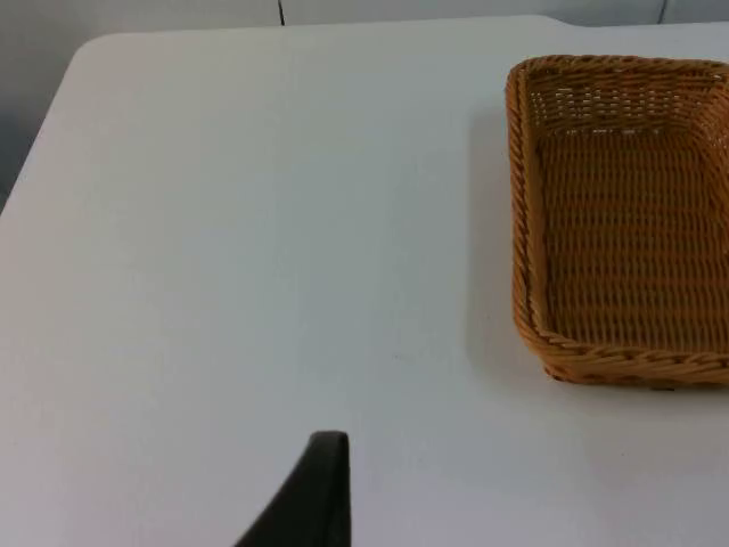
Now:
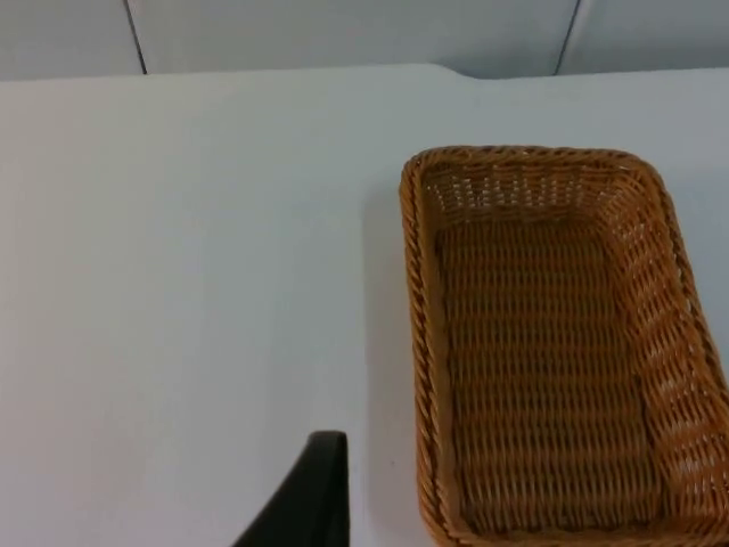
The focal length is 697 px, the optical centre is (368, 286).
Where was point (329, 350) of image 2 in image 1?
[436, 229]
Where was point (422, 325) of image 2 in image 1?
[521, 186]
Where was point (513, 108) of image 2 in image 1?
[615, 49]
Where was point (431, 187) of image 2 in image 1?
[534, 94]
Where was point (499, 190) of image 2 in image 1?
[599, 100]
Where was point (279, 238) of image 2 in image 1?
[394, 145]
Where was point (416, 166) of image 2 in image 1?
[521, 69]
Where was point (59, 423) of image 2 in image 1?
[207, 269]
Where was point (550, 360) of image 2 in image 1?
[643, 239]
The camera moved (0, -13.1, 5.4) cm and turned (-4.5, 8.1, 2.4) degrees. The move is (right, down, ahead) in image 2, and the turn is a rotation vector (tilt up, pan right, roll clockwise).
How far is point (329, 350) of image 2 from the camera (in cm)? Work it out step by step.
Match in image 1: (436, 229)
Lens distortion: small
With the camera's turn undone = (436, 229) rotated by (4.5, -8.1, -2.4) degrees = (334, 173)
Shift in y = 173 - 350 = -177 px
Pixels from centre = 173 - 286 = -113 px
Depth = (focal length * move down - pixels from centre * move ahead) / shift = (697 * (-13.1) - (-113) * 5.4) / (-177) = (-9130.7 - (-610.2)) / (-177) = -8520.5 / (-177) = 48.1 cm
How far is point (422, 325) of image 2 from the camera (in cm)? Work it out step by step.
Match in image 1: (521, 186)
Lens distortion: small
With the camera's turn undone = (521, 186) rotated by (4.5, -8.1, -2.4) degrees = (416, 128)
Shift in y = 128 - 325 = -197 px
Pixels from centre = 128 - 286 = -158 px
Depth = (focal length * move down - pixels from centre * move ahead) / shift = (697 * (-13.1) - (-158) * 5.4) / (-197) = (-9130.7 - (-853.2)) / (-197) = -8277.5 / (-197) = 42.0 cm
